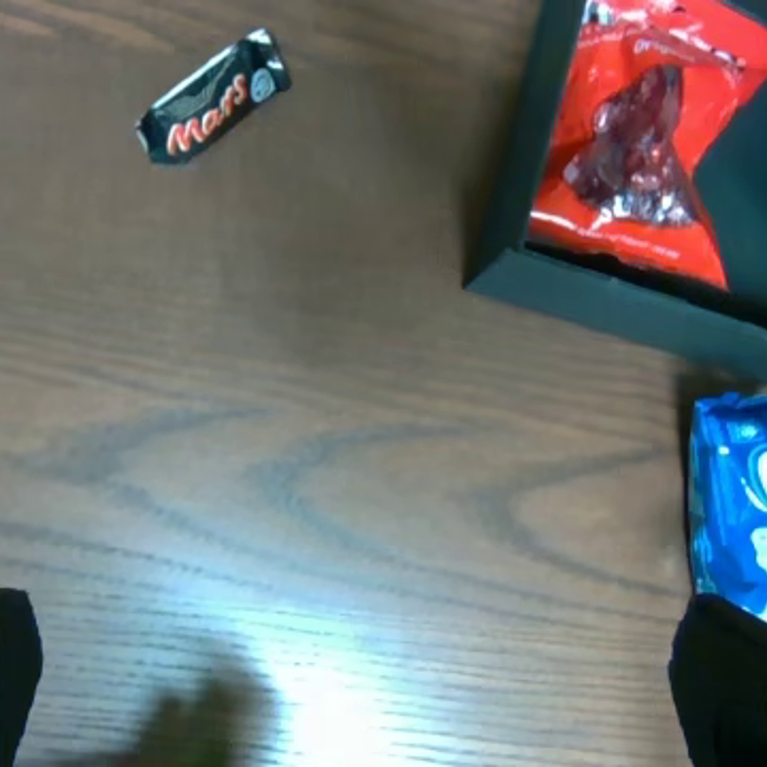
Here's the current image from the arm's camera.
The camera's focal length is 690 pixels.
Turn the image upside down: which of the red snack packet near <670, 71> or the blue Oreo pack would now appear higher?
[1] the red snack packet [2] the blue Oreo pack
[2] the blue Oreo pack
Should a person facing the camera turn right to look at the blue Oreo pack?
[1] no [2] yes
[1] no
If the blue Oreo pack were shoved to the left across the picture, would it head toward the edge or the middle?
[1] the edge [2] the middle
[2] the middle
